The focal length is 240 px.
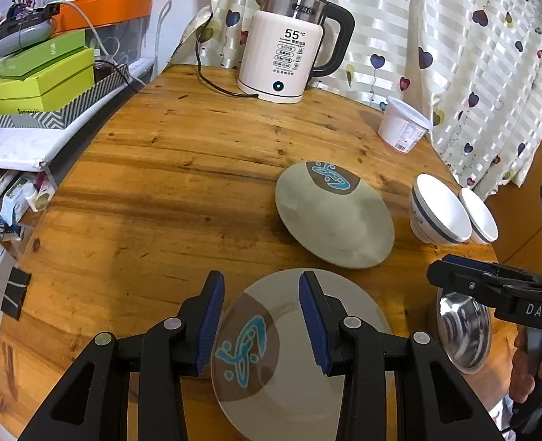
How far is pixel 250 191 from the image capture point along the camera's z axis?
0.26 metres

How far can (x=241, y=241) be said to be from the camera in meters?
0.22

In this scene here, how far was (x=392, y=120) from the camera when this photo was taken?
413 mm

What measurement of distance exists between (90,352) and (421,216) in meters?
0.32

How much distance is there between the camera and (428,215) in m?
0.24

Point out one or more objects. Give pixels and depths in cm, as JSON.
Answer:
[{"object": "single matching plate", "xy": [335, 215], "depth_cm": 26.2}, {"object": "white electric kettle", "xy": [292, 58], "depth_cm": 35.7}, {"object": "round wooden table", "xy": [184, 174], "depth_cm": 25.2}, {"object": "white plastic tub", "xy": [404, 124], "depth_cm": 39.4}]

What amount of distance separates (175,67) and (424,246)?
63.9 centimetres

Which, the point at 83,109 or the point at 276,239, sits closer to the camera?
the point at 276,239

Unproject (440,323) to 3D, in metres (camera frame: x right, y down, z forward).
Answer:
(0.167, 0.100, 0.172)

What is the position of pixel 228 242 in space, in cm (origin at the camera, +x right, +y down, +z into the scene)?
(-3.9, 2.1, 21.6)

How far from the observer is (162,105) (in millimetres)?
334

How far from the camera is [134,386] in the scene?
11.7cm

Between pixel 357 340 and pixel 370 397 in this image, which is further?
pixel 357 340

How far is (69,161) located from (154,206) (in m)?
0.26

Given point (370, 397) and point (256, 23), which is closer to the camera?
point (370, 397)

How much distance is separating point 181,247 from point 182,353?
14.4 centimetres

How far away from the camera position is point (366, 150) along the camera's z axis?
0.40 meters

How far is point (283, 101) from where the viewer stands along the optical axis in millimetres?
426
